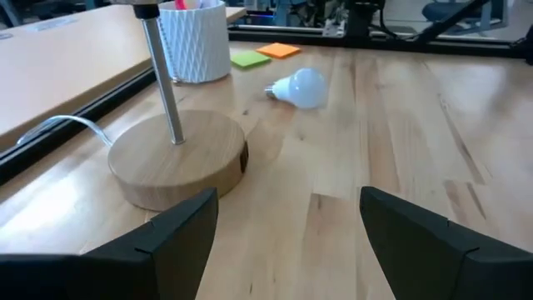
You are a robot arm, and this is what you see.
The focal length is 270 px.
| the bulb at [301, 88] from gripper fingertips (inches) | 12.4 |
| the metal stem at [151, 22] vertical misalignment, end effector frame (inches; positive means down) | -3.1 |
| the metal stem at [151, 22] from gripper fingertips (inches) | 7.4 |
